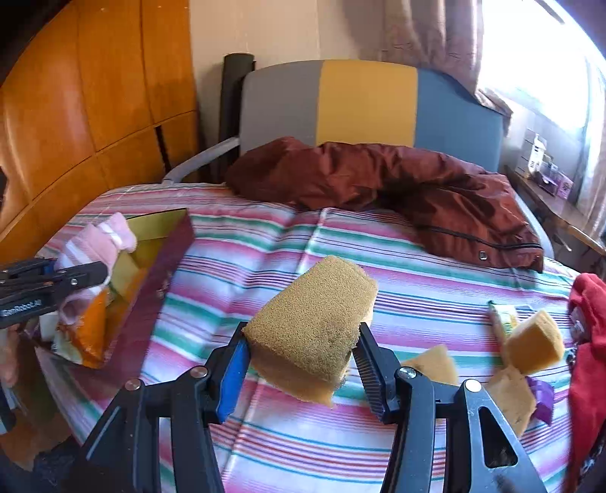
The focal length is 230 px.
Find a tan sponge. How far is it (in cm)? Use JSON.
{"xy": [302, 338], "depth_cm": 9.8}
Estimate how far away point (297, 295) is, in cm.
11.8
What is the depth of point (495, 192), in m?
0.275
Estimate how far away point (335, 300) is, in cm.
11.6
